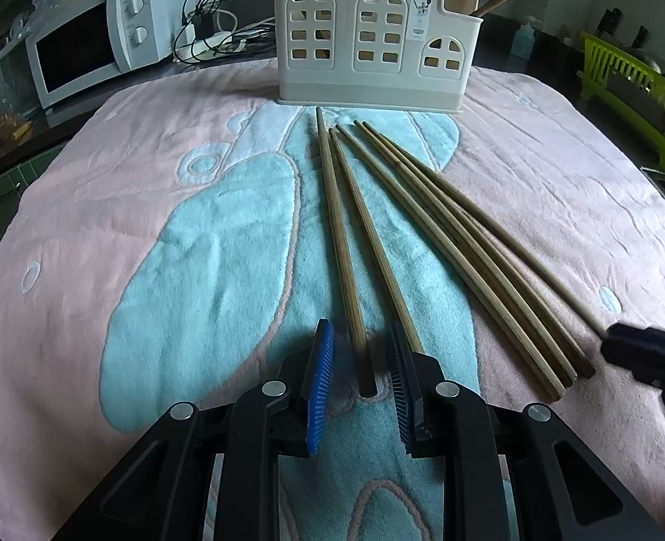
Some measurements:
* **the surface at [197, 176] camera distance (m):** 0.20
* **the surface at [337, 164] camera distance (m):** 0.20
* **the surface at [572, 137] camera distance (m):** 0.26
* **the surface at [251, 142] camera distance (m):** 0.22
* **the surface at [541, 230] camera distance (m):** 0.16
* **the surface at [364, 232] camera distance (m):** 0.16
